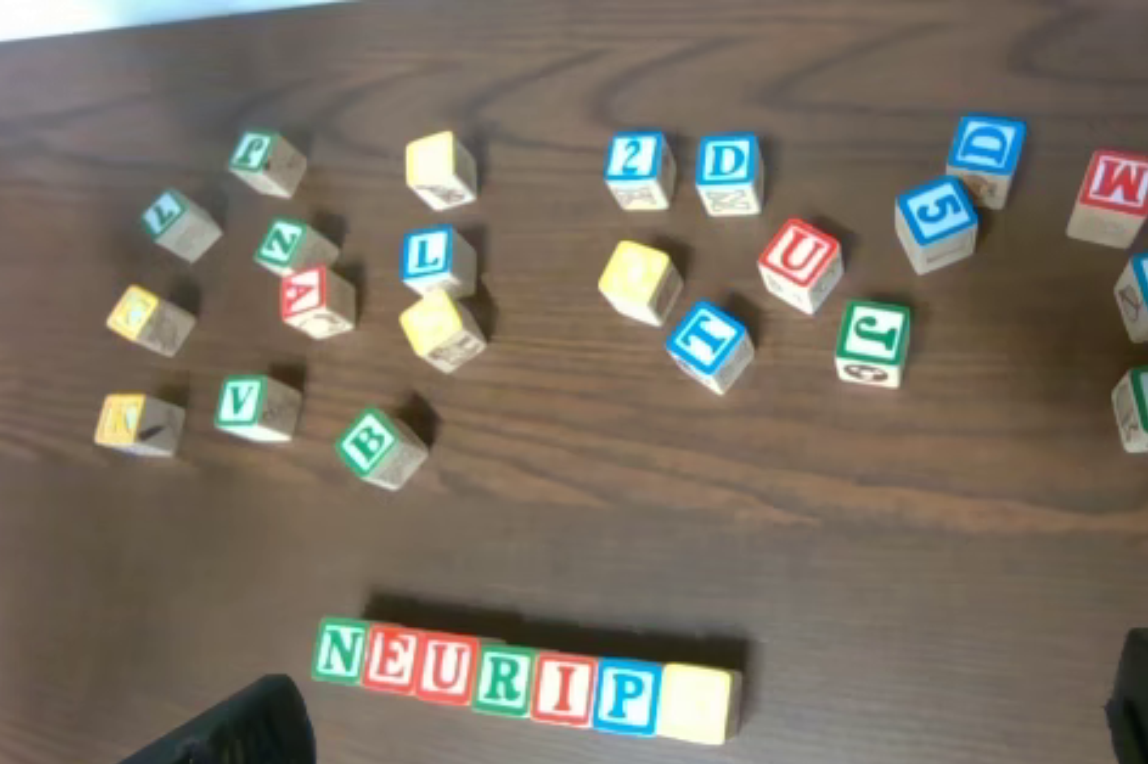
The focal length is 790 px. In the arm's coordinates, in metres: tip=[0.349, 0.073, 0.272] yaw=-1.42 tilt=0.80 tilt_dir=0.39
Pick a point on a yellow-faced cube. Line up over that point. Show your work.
Yellow-faced cube: at (638, 283)
Spot straight below the gripper: (841, 717)
Offset right in the picture ≈ -0.088 m
Offset up in the picture ≈ 0.209 m
Picture right, in the arm's axes = (cos(yaw), sin(yaw)) = (cos(-1.42), sin(-1.42)) = (0.150, -0.989)
Picture up, in the arm's axes = (-sin(yaw), cos(yaw)) = (0.989, 0.150)
Move = offset right * picture right + offset up * picture up = -0.088 * (0.150, -0.989) + 0.209 * (0.989, 0.150) = (0.194, 0.118) m
Target = tip + move = (0.349, 0.073) + (0.194, 0.118) = (0.543, 0.191) m
Distance to move = sqrt(0.194^2 + 0.118^2) = 0.227 m
Lined up to begin with (within 0.02 m)? 0.227 >= 0.02, so no
